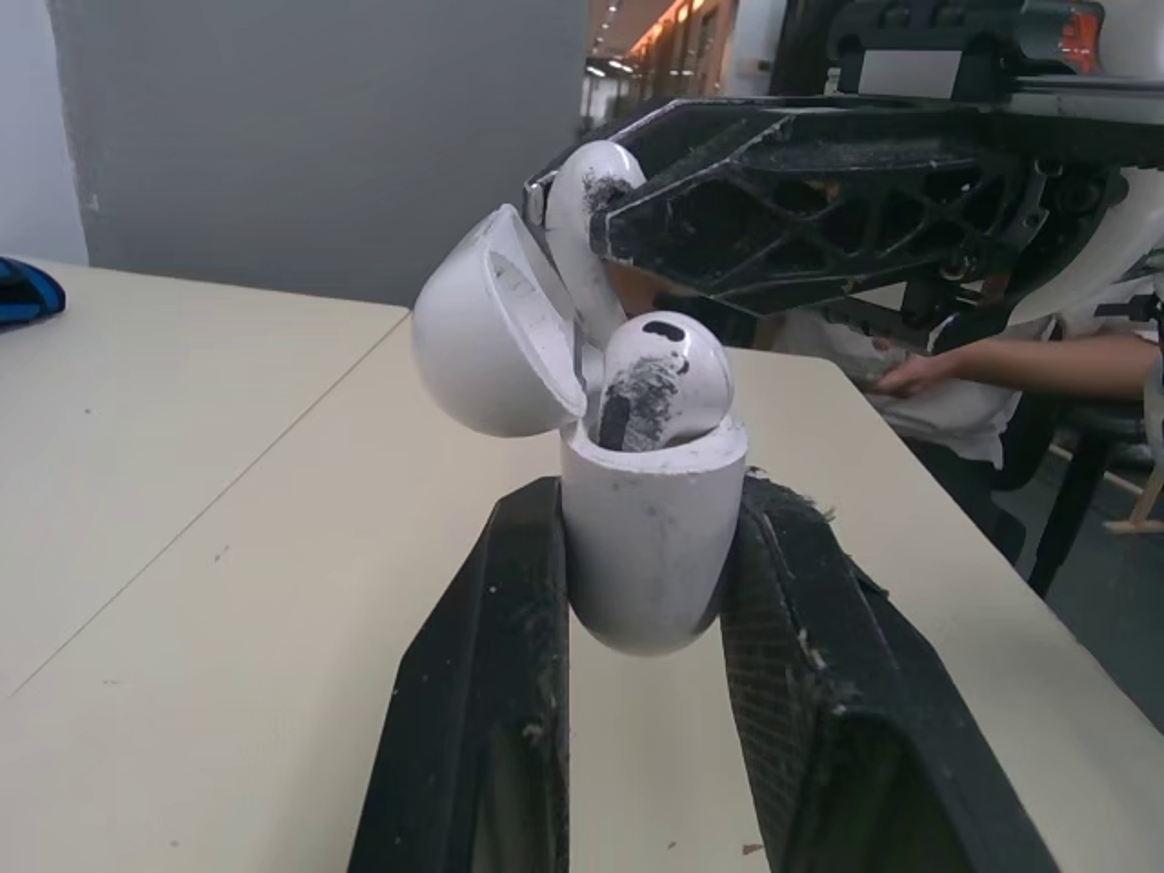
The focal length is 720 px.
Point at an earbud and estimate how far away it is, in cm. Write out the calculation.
Position in the image: (668, 386)
Edge pixels: (661, 448), (675, 314)
Size in the image = sqrt((675 - 661)^2 + (448 - 314)^2) = 135 px
True size ≈ 1.4 cm
Distance from the camera = focal length * true size / size in the image = 720 * 1.4 / 135 = 7.5 cm
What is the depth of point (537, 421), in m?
0.078
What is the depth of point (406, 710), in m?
0.061
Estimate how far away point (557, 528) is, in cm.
7.6
